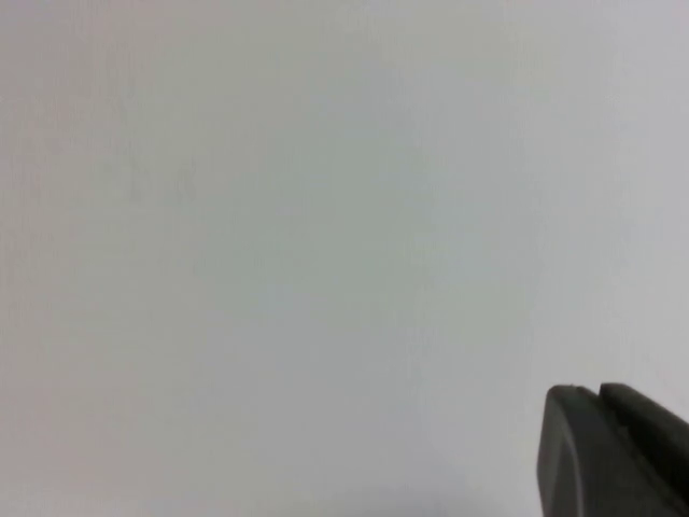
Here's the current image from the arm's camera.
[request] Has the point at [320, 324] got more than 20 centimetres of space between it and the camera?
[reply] yes
